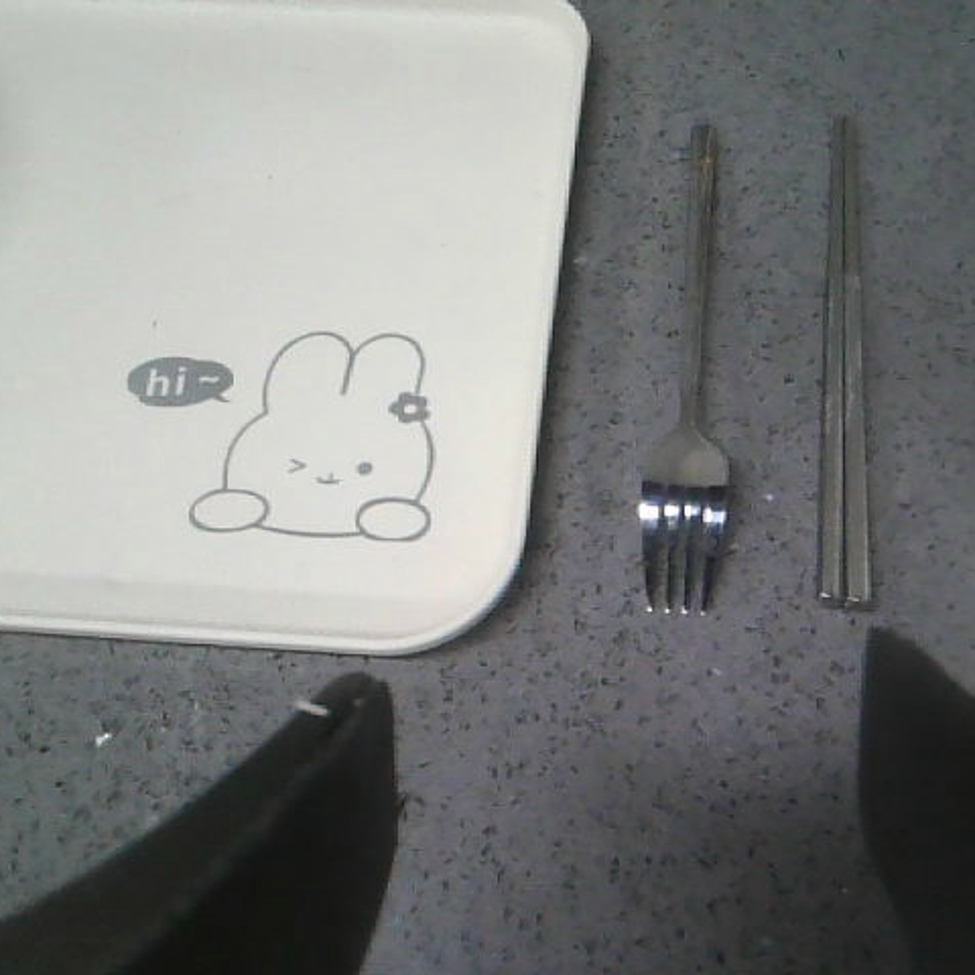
Along the gripper's forward direction, how far do the fingertips have left to the white plate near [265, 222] (centimeters)? Round it. 25 cm.
Robot, how far are your fingertips from the fork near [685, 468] (centimeters)? Round it. 17 cm.
Is the white plate located at the right of the gripper, in this picture? (yes/no) No.
Hand frame: the white plate's up/down offset from the tool axis (centimeters)? Round it. Up: 3 cm.
